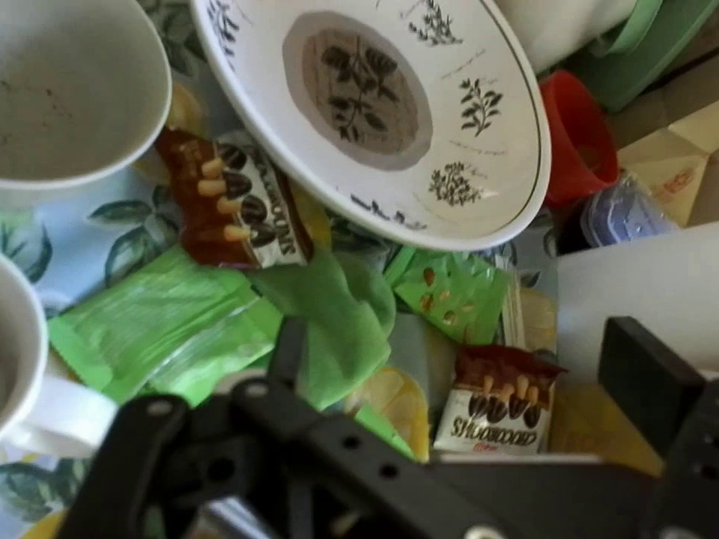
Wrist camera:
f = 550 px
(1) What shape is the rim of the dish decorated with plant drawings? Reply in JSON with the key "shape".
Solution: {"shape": "round"}
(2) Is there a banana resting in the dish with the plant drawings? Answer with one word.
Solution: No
(3) Do you think the point at (143, 164) or the point at (156, 381) is closer to the camera?
Solution: Depth-wise, of the point at (143, 164) and the point at (156, 381), the nearer is the point at (156, 381).
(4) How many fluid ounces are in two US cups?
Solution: 16 fluid ounces
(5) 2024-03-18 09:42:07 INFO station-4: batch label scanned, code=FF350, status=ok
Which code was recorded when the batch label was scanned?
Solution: The recorded code was FF350.
(6) How far back from the lens is the small green packet at (452, 292), in inches?
Solution: Measured from the camera, the small green packet at (452, 292) is 16.3 inches away.
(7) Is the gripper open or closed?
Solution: It looks open.
